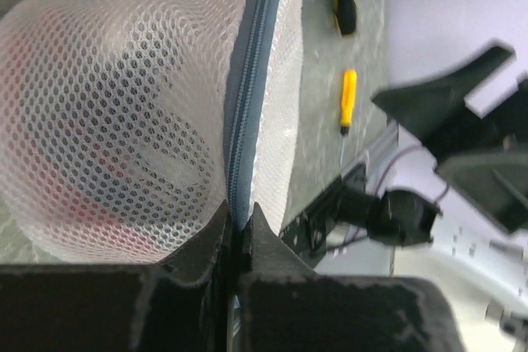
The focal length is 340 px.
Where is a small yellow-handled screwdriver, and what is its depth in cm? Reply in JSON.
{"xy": [349, 94], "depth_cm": 51.9}
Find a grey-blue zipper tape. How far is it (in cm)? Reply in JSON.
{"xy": [249, 57], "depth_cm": 10.3}
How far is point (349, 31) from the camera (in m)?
0.459
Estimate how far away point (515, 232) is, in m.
0.226
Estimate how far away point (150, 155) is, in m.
0.135
